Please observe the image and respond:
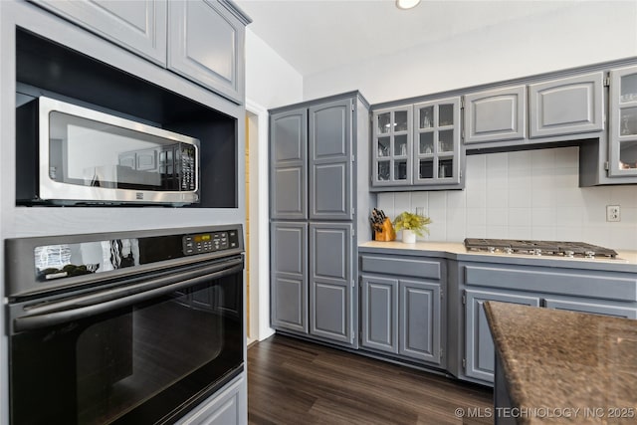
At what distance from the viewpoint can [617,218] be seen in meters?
2.07

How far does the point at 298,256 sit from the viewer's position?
101 inches

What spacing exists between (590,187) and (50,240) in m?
3.04

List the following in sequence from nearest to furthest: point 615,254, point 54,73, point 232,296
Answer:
1. point 54,73
2. point 232,296
3. point 615,254

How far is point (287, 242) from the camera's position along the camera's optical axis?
8.58 ft

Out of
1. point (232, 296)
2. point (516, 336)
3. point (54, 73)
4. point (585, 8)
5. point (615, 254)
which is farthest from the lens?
point (585, 8)

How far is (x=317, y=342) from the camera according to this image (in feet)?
8.43

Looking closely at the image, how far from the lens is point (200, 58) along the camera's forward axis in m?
1.08

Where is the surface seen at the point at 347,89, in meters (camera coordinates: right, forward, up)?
(0.32, 3.10, 1.34)

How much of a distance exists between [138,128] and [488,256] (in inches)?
80.1

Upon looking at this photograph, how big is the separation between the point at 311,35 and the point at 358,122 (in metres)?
0.96

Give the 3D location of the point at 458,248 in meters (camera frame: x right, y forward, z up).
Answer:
(1.07, 2.18, -0.27)

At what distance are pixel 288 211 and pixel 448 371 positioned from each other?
1.76 meters

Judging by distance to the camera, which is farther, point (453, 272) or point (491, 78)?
point (491, 78)

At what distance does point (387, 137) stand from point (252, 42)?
147cm

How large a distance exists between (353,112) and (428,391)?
2110 millimetres

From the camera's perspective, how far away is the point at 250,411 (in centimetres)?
172

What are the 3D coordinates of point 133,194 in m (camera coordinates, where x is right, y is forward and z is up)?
(-0.60, 0.93, 0.06)

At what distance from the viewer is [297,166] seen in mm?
2562

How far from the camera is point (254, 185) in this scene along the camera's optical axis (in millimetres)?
2625

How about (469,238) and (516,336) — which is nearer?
(516,336)

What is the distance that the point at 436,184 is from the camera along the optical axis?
236cm

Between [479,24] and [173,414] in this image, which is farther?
[479,24]
